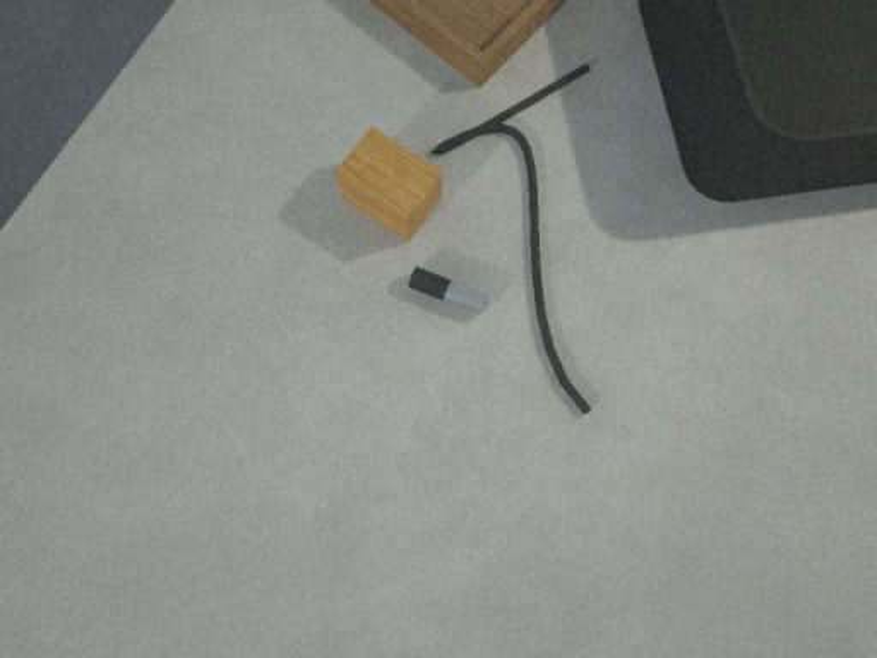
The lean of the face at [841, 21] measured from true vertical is 90°.
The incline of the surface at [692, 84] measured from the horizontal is 90°.
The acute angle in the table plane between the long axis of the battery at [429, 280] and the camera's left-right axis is 22°.
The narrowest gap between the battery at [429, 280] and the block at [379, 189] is 0.8 inches.
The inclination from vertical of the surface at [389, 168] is 90°.
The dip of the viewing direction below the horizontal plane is 78°.
